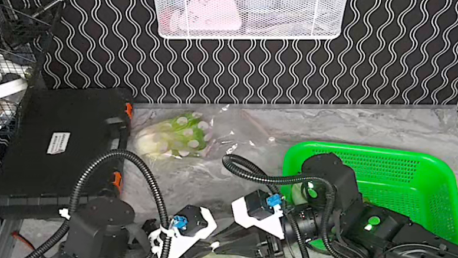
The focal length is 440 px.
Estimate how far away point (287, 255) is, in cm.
95.4
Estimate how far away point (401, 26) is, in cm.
108.3
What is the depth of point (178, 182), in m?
1.074
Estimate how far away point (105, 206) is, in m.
0.514
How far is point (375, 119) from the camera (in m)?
1.203
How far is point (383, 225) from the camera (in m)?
0.587
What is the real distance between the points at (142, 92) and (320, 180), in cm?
78.8
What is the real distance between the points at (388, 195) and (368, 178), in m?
0.064
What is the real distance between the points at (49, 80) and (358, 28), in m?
0.826
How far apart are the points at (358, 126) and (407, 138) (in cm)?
12.9
